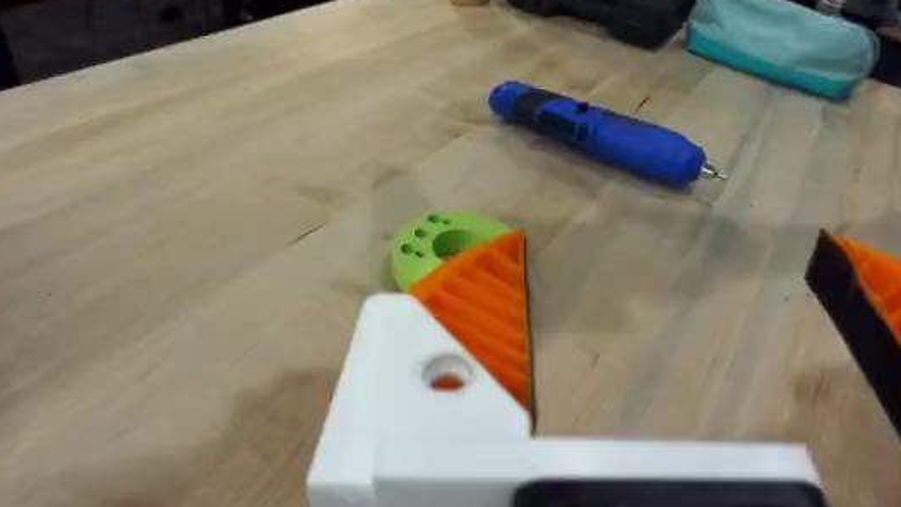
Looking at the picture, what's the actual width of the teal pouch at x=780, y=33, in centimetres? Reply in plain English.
The width across the teal pouch at x=780, y=33 works out to 9.7 centimetres.

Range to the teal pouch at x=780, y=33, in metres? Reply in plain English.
The camera is separated from the teal pouch at x=780, y=33 by 0.764 metres.

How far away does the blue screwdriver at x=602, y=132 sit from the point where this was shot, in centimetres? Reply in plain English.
Relative to the camera, the blue screwdriver at x=602, y=132 sits at a depth of 54.4 centimetres.

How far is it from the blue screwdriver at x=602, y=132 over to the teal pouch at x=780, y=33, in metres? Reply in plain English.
Measured in 3D, the distance from the blue screwdriver at x=602, y=132 to the teal pouch at x=780, y=33 is 0.363 metres.

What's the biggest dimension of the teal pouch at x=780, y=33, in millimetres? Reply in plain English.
The true length of the teal pouch at x=780, y=33, not its pixel size, is 227 millimetres.

